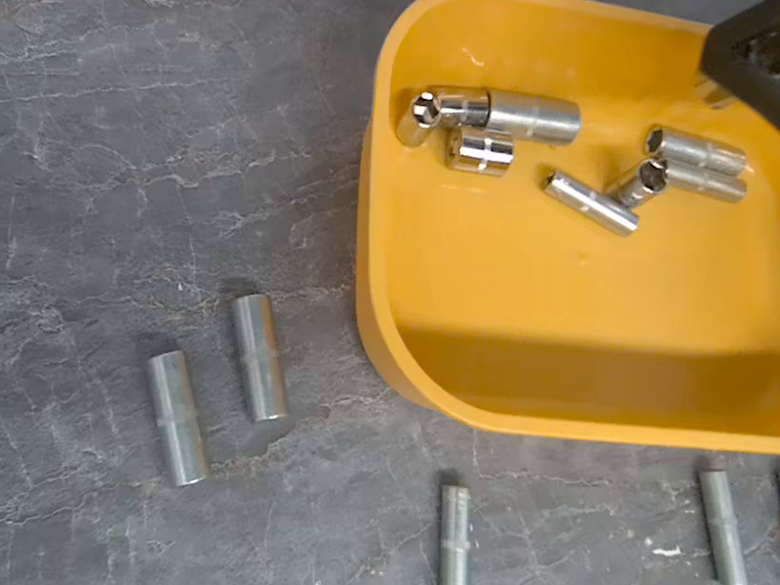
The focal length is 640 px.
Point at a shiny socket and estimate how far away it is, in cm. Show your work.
Location: (570, 192)
Opposite edges: (548, 180), (636, 229)
Span in the image = sqrt((636 - 548)^2 + (229 - 180)^2) = 101 px
Real span: about 4.7 cm
Distance = focal length * real span / span in the image = 640 * 4.7 / 101 = 29.8 cm
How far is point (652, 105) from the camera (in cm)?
31.3
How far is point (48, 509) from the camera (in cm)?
24.2
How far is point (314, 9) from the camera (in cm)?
31.2
